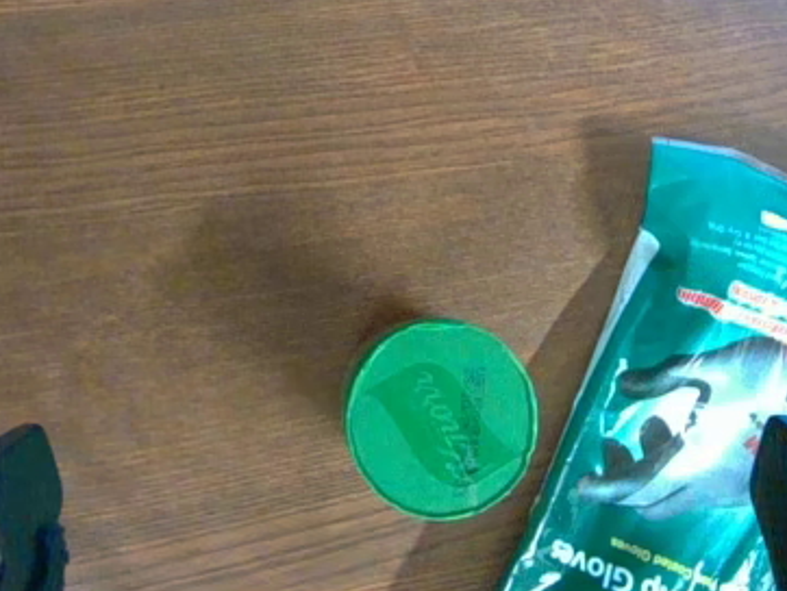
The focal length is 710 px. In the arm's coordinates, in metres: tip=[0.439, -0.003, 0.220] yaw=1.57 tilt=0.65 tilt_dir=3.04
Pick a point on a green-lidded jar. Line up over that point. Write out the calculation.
Green-lidded jar: pixel (440, 387)
Where the gripper would land: (370, 393)
Error right in the picture ≈ 0.024 m
Error up in the picture ≈ 0.003 m
Picture right, in the arm's axes = (cos(yaw), sin(yaw)) = (cos(1.57), sin(1.57)) = (0.001, 1.000)
Picture up, in the arm's axes = (-sin(yaw), cos(yaw)) = (-1.000, 0.001)
Move = error right · picture right + error up · picture up = 0.024 · (0.001, 1.000) + 0.003 · (-1.000, 0.001) = (-0.003, 0.024) m
New position = tip + move = (0.439, -0.003) + (-0.003, 0.024) = (0.436, 0.021) m
Distance to move = √((-0.003)² + 0.024²) = 0.024 m
Lined up already (within 0.02 m)? 0.024 ≥ 0.02, so no
